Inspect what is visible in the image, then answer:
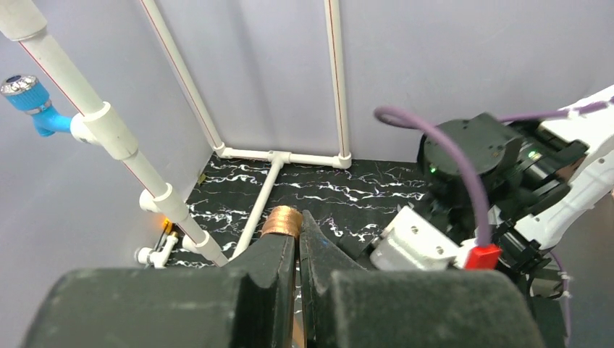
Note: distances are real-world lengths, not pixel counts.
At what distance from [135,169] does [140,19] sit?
0.441 metres

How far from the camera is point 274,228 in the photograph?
0.373ft

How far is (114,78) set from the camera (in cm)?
62.6

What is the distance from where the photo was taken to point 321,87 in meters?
0.726

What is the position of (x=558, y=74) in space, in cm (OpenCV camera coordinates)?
(48.5, -19.3, 58.2)

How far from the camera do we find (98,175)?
624 millimetres

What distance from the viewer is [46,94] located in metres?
0.365

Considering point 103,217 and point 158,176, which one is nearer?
point 158,176

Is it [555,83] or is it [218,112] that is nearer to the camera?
[555,83]

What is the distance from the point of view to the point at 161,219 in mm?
809

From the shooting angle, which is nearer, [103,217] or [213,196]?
[103,217]

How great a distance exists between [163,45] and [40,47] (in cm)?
48.6

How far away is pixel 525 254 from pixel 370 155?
0.440 meters

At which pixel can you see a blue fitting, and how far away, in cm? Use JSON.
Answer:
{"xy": [29, 94], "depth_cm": 34.8}

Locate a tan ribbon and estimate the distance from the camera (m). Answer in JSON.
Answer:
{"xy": [282, 221], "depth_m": 0.120}

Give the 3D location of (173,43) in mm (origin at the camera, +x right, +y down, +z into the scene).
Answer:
(-291, -303, 707)

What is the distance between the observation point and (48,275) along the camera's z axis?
20.94 inches

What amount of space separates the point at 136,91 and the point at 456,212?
2.225 ft

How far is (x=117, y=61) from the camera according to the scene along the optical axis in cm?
62.7
